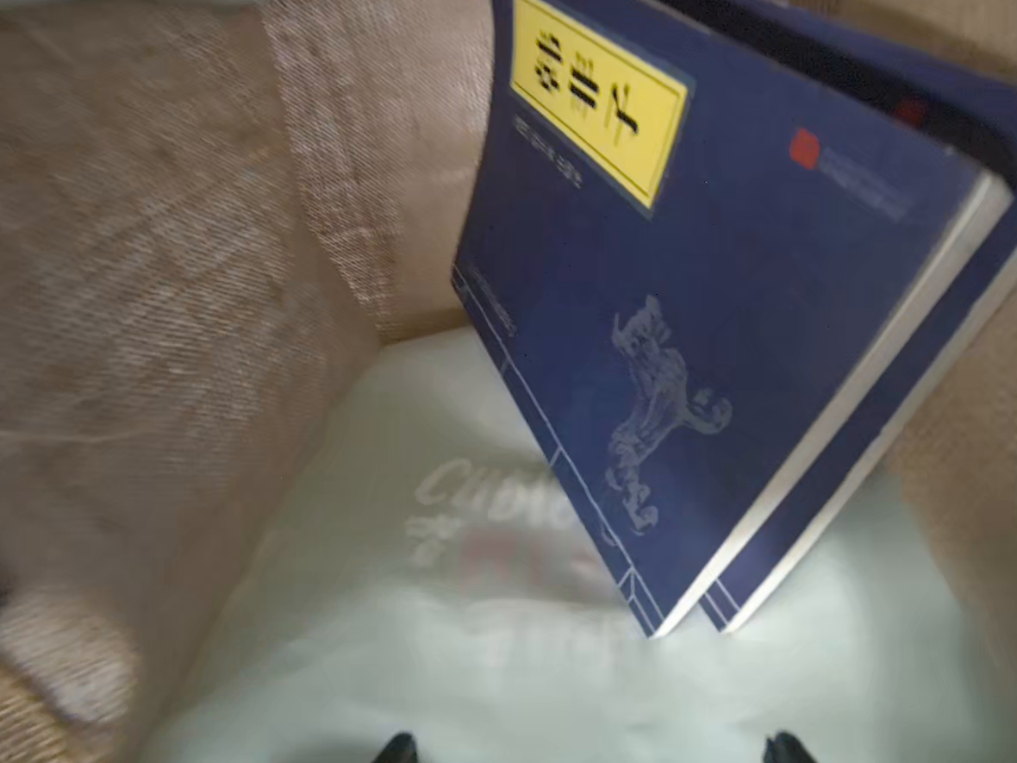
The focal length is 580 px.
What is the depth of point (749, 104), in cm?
12.4
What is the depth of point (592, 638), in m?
0.168
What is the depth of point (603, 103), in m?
0.160
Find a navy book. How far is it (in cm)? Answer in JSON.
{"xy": [721, 233], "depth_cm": 13.5}
